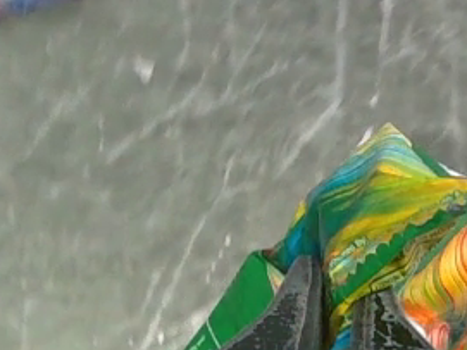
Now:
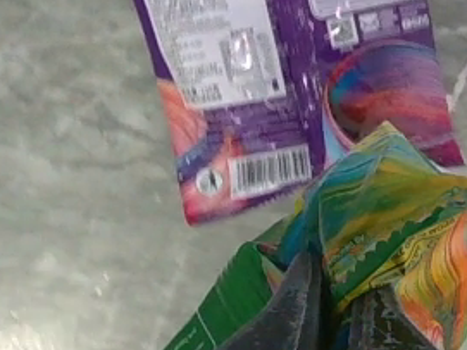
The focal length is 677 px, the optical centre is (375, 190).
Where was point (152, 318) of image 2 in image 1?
out of view
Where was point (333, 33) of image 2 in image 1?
out of view
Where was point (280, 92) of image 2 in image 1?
out of view
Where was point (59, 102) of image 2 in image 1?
out of view
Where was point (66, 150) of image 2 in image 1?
out of view
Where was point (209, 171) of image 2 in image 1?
out of view
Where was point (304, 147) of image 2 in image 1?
out of view
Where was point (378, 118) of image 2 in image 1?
out of view
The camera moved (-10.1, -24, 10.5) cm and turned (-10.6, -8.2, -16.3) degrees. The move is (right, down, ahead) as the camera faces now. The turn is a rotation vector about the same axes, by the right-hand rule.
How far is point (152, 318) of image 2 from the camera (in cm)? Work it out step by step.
In image 1: out of view, so can't triangulate
Estimated depth ≈ 32.5 cm
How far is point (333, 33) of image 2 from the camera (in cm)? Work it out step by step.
In image 1: out of view, so can't triangulate
Estimated depth ≈ 29.1 cm
